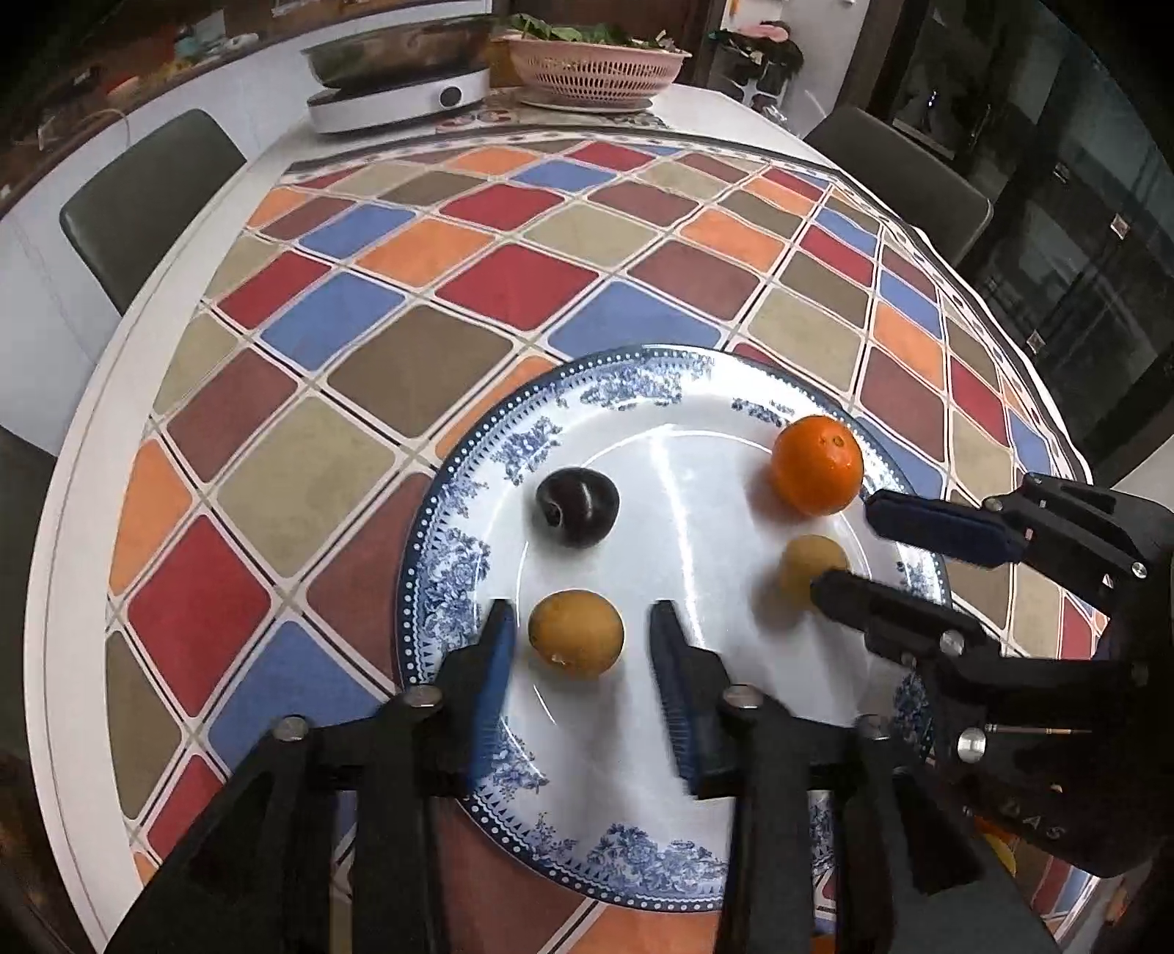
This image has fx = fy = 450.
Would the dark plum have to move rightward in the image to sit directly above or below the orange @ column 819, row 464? yes
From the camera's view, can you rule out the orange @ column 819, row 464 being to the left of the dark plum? yes
